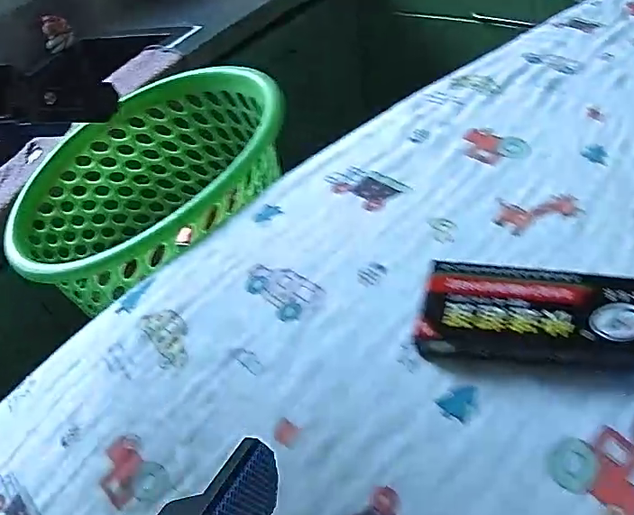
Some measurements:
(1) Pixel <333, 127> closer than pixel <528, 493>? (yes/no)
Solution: No.
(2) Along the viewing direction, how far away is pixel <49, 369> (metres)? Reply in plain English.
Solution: Around 0.324 meters.
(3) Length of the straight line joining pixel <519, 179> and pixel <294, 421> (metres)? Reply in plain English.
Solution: About 0.192 meters.
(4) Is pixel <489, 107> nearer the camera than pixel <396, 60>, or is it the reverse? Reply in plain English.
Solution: Pixel <489, 107> is in front.
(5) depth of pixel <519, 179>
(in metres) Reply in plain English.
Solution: I'd say 0.315 meters.
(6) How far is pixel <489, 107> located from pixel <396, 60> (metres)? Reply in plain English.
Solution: 0.612 meters
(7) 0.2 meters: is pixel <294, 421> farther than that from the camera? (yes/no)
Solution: Yes.
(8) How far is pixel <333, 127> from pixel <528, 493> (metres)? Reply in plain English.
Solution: roughly 0.820 meters
